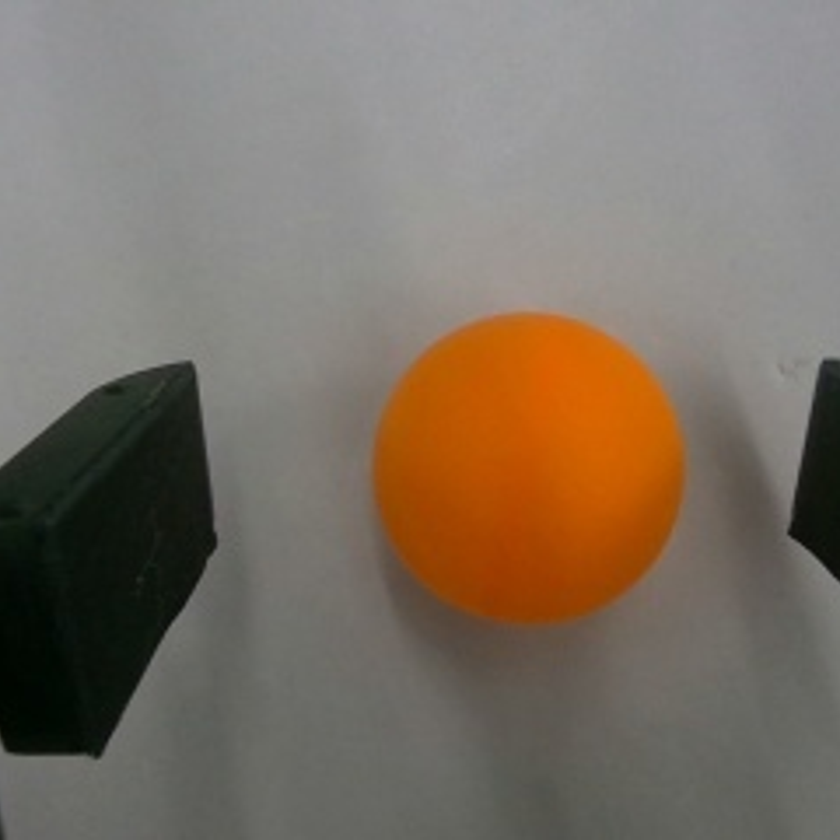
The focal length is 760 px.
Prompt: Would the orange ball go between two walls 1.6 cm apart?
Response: no

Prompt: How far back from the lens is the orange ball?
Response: ~8.7 cm

